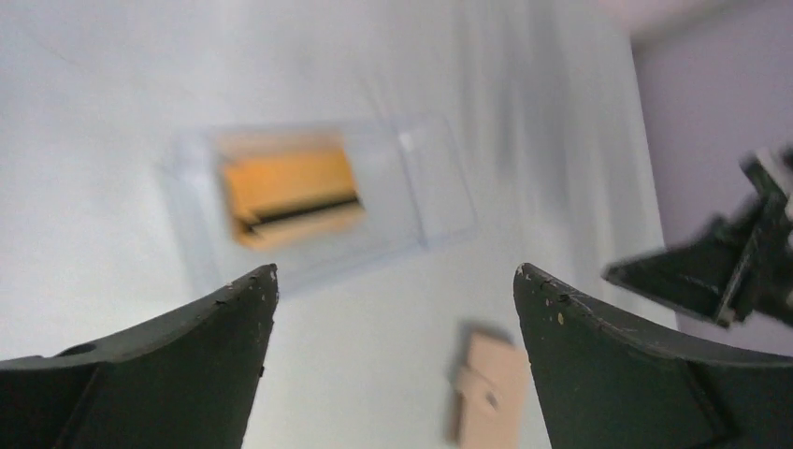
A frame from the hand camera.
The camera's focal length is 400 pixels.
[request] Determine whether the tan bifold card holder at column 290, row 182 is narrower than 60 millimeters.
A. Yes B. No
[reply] B
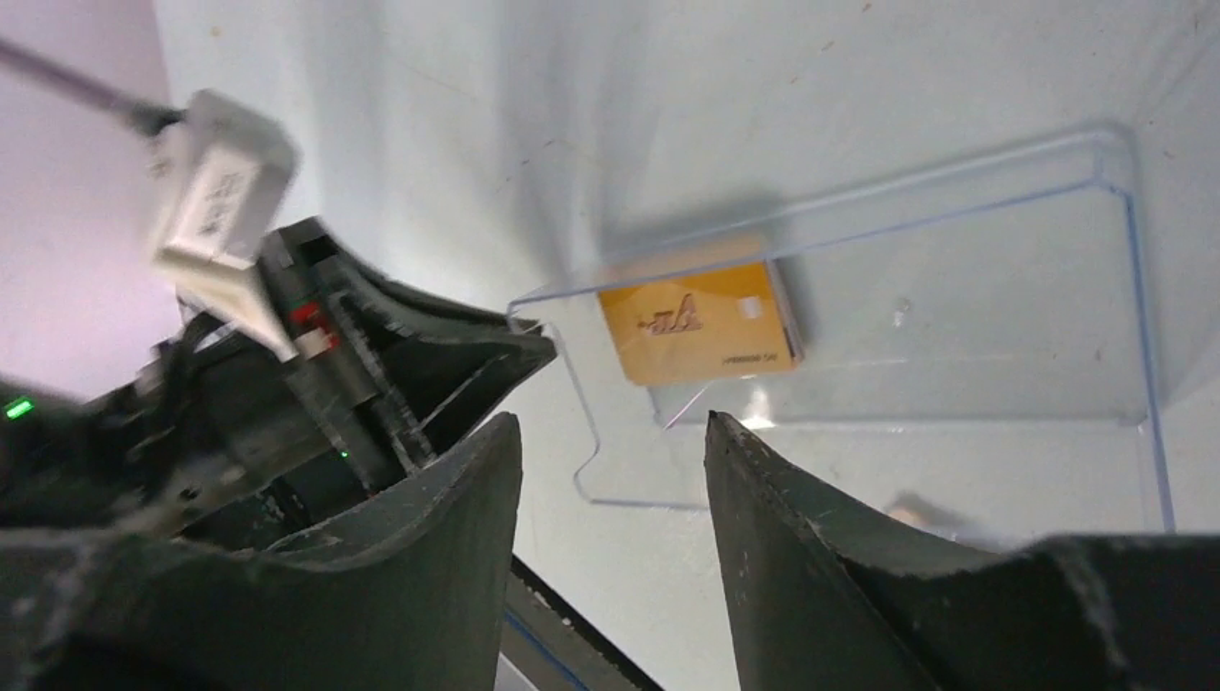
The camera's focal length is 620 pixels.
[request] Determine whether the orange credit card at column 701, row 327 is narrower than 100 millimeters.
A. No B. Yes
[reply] B
